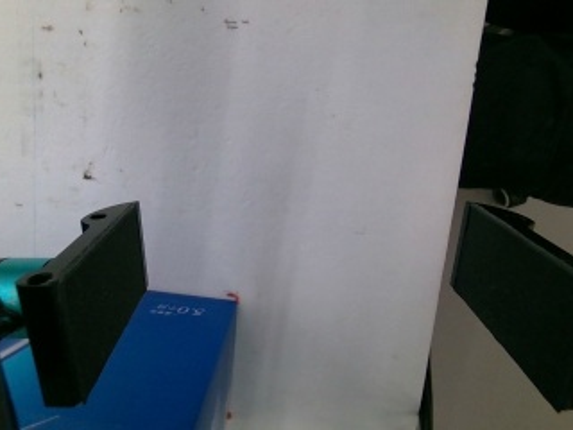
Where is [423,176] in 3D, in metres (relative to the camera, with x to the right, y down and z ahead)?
(0.091, -0.026, 0.264)

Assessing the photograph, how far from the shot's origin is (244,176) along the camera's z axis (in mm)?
264

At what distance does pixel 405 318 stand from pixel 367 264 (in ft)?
0.16

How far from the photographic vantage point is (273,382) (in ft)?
0.93

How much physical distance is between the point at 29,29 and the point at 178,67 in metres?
0.10

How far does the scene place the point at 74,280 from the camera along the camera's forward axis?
6.8 cm

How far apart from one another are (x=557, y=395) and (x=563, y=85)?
0.36m

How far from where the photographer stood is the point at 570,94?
13.55 inches

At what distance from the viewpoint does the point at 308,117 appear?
0.26 m

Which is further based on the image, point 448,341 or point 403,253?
point 448,341

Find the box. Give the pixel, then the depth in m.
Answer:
(181, 357), 0.200 m

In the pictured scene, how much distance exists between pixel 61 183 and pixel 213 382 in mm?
177

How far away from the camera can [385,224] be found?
26.8cm

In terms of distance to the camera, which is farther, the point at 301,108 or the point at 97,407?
the point at 301,108

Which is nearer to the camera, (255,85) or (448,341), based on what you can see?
(255,85)

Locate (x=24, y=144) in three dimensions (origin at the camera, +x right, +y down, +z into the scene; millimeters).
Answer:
(-185, -50, 262)

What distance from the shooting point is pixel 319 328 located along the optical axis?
27.9 cm

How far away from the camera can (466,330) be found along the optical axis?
35.37 inches
